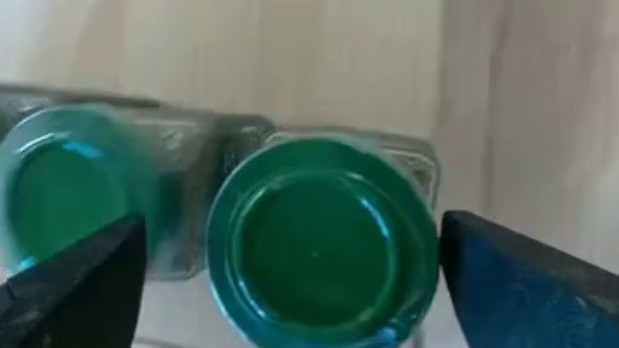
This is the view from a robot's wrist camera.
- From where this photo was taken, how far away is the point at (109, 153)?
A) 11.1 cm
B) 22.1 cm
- A
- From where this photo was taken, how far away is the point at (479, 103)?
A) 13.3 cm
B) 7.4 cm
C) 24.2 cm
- C
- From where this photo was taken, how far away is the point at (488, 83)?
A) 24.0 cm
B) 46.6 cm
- A
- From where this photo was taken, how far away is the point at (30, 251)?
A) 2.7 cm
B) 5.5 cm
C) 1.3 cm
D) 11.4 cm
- D
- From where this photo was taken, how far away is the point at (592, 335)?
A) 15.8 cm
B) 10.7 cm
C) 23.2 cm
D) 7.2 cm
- D
